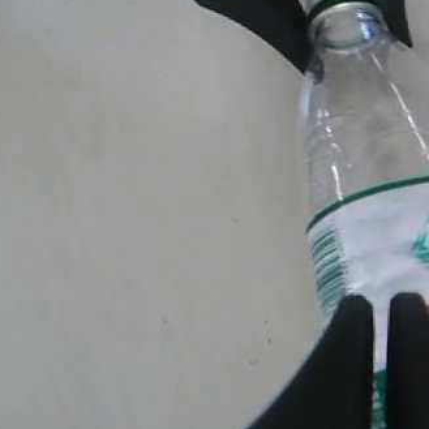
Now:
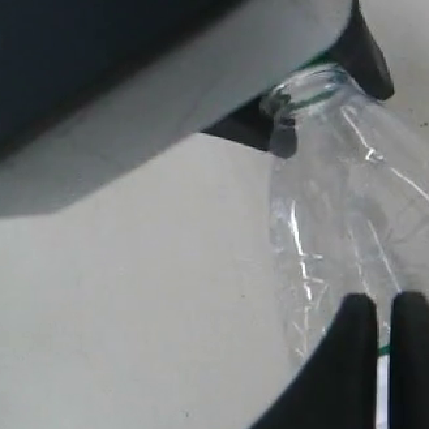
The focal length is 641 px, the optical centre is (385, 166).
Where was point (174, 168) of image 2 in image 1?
[178, 114]
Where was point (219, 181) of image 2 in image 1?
[220, 127]
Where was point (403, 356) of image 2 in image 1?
on the gripper
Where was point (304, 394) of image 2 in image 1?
on the gripper
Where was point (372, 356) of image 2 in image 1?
on the gripper
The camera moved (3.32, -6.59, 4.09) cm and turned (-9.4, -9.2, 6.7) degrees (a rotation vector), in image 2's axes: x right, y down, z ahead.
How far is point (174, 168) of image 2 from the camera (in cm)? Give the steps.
Same point in image 1: (178, 114)
Lens distortion: small
With the camera's turn undone = (178, 114) rotated by (9.4, 9.2, -6.7) degrees = (273, 28)
Disparity in y = 28 - 168 = -140 px
Pixels from centre = 28 - 166 = -138 px
Depth = (focal length * move down - pixels from centre * move ahead) / disparity = (641 * (-6.59) - (-138) * 4.09) / (-140) = (-4224.19 - (-564.42)) / (-140) = -3659.77 / (-140) = 26.1 cm
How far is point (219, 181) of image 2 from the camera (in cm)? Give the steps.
Same point in image 1: (220, 127)
Lens distortion: small
With the camera's turn undone = (220, 127) rotated by (9.4, 9.2, -6.7) degrees = (314, 36)
Disparity in y = 36 - 181 = -145 px
Pixels from centre = 36 - 166 = -130 px
Depth = (focal length * move down - pixels from centre * move ahead) / disparity = (641 * (-6.59) - (-130) * 4.09) / (-145) = (-4224.19 - (-531.7)) / (-145) = -3692.49 / (-145) = 25.5 cm
